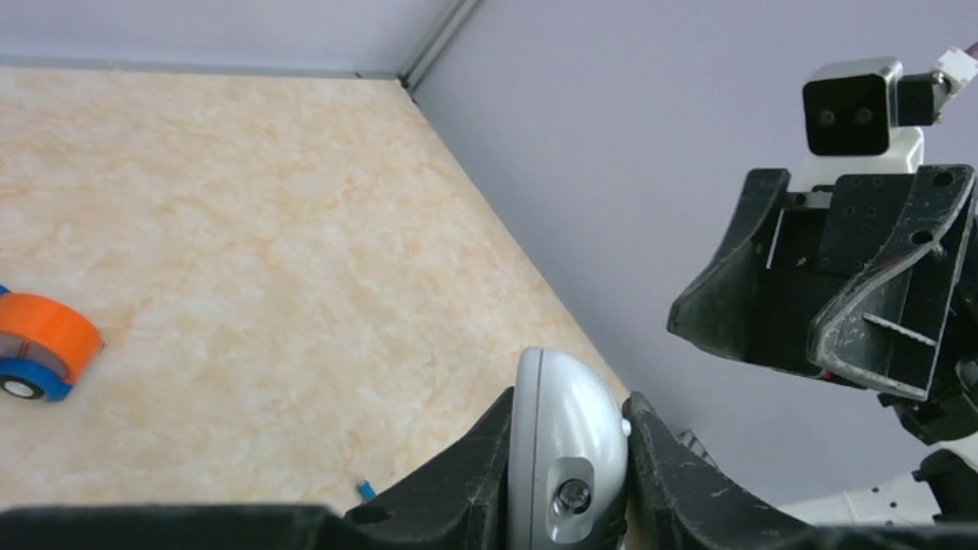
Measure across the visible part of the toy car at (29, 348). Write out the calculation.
Physical size ≈ 6.8 cm
Endpoints: (14, 395), (46, 299)
Size in the image = sqrt((46 - 14)^2 + (395 - 299)^2) = 101 px
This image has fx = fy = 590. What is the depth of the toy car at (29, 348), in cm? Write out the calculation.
Distance from the camera = focal length * physical size / size in the image = 590 * 6.8 / 101 = 39.7 cm
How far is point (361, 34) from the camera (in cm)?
79.8
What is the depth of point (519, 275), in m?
0.865
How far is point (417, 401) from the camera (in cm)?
62.0
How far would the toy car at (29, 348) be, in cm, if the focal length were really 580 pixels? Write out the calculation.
Distance from the camera = focal length * physical size / size in the image = 580 * 6.8 / 101 = 39.0 cm
